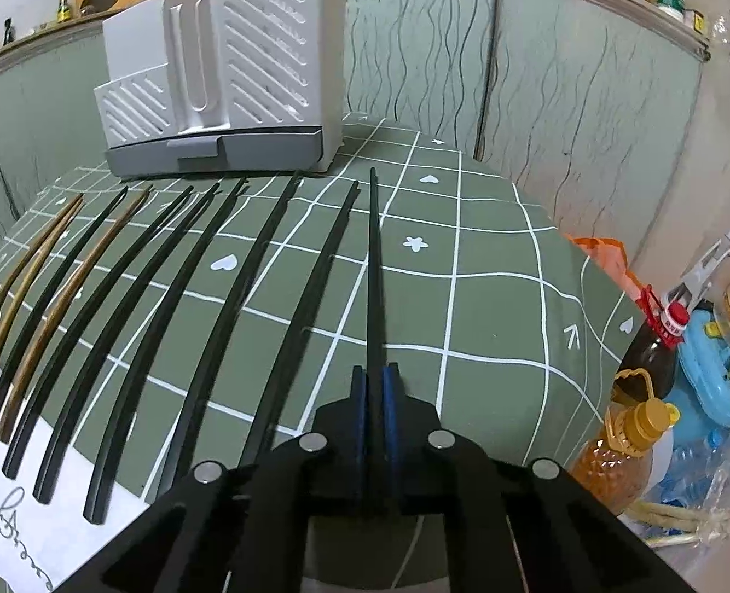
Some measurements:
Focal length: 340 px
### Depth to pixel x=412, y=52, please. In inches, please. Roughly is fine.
19

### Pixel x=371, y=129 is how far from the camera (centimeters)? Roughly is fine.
35

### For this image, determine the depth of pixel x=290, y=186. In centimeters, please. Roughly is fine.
23

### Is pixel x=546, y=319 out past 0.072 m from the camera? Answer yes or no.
yes

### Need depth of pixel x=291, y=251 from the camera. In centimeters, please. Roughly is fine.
18

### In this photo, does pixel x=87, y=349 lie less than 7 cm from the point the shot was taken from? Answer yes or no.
no

